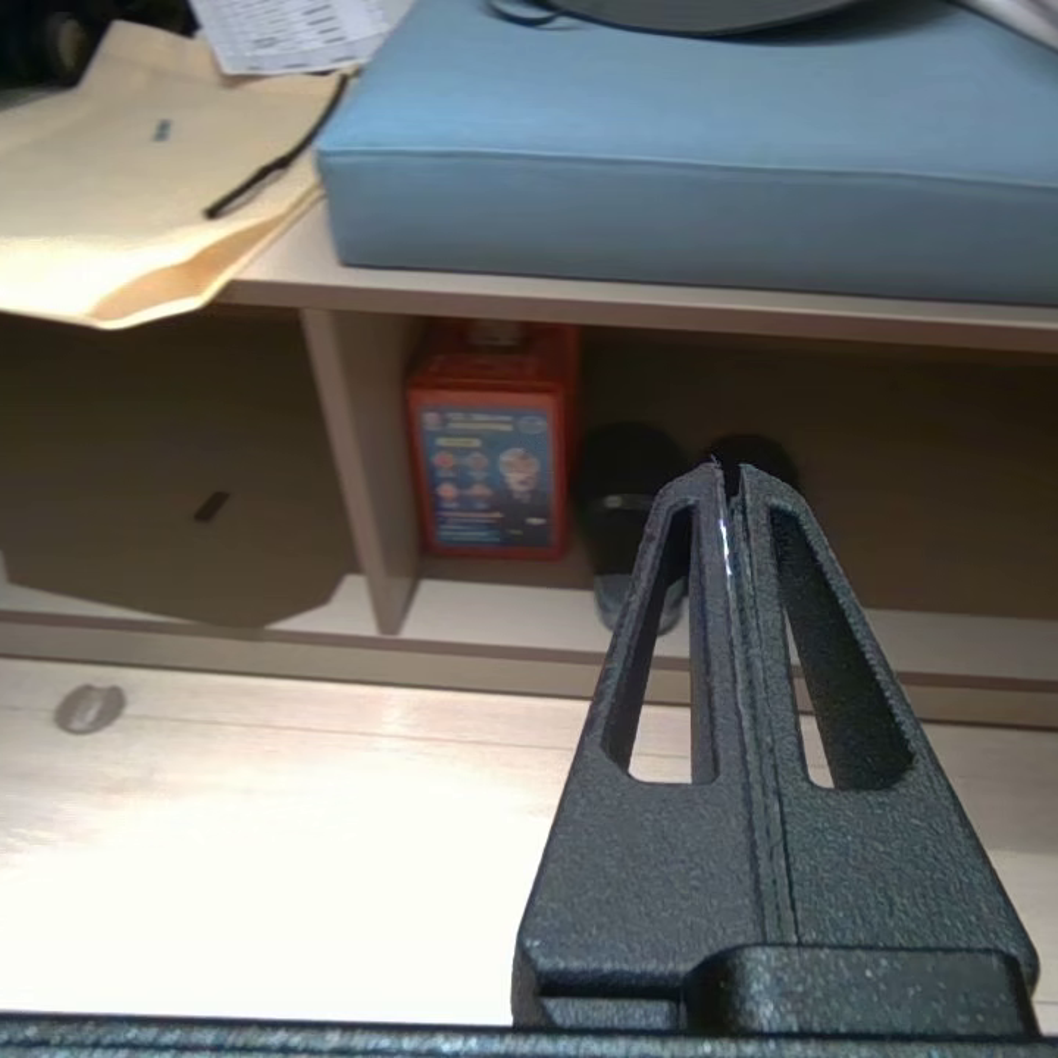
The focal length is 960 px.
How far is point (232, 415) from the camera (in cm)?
106.5
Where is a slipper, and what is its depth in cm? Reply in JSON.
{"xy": [631, 460], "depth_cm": 98.6}
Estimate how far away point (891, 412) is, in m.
1.103
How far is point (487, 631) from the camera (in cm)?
87.0
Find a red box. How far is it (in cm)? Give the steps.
Position in the image: (500, 369)
Edges: (412, 436), (574, 443)
Span in the image = sqrt((574 - 412)^2 + (443 - 436)^2) = 162 px
Physical span ≈ 14.1 cm
Distance = focal length * physical span / span in the image = 960 * 14.1 / 162 = 83.6 cm
